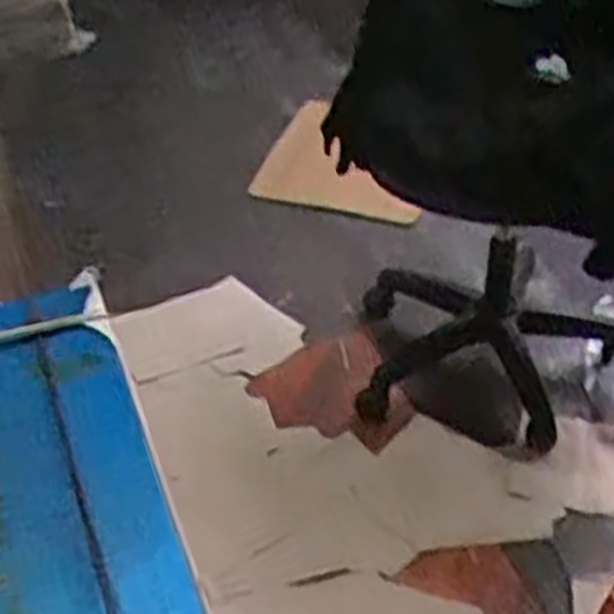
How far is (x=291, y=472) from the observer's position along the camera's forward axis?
67.73 inches

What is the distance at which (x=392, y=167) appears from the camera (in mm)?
1620

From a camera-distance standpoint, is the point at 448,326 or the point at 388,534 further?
the point at 448,326

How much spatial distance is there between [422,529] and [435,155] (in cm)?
60.7

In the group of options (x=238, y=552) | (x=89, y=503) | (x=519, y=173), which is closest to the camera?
(x=89, y=503)

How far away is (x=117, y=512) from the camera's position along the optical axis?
0.45 meters

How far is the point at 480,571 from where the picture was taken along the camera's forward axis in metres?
1.61

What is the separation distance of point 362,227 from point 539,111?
58.1 cm

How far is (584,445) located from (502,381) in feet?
0.62

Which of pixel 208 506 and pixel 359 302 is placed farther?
pixel 359 302

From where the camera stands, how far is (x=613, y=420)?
1.83m

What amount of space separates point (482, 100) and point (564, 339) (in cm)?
53.0

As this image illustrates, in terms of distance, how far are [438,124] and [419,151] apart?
5.5cm

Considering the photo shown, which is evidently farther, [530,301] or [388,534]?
[530,301]

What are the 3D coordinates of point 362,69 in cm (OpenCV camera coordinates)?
(9.1, -38.2, 168.4)

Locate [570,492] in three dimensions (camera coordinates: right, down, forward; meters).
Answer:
(0.456, 0.320, 1.744)

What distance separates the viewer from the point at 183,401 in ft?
6.07

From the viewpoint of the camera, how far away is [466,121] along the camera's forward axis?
1.65 metres

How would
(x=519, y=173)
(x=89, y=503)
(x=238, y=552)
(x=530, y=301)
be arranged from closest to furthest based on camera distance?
(x=89, y=503), (x=238, y=552), (x=519, y=173), (x=530, y=301)

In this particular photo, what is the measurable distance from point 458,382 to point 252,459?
39.9 cm

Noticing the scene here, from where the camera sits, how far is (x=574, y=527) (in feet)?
5.43

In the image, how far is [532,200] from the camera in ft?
5.80

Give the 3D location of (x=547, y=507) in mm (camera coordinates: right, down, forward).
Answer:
(408, 340, 1706)
